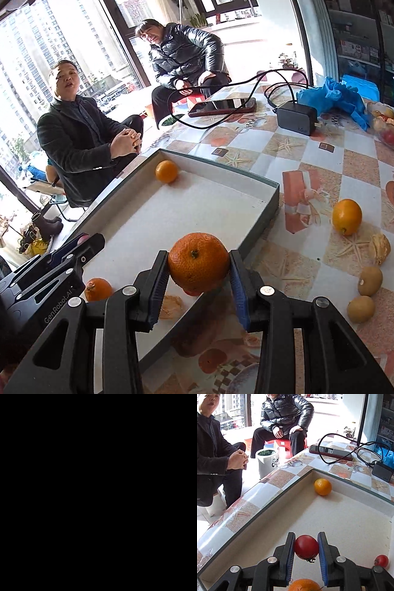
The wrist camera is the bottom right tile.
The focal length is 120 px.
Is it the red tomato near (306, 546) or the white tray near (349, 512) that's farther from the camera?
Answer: The white tray.
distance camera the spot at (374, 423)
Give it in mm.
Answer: 1114 mm.
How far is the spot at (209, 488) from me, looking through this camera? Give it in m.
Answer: 0.640 m.
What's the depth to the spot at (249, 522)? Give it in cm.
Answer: 15.8 cm.
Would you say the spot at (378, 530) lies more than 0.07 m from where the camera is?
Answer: Yes.
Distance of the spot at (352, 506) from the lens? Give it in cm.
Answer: 22.6 cm.
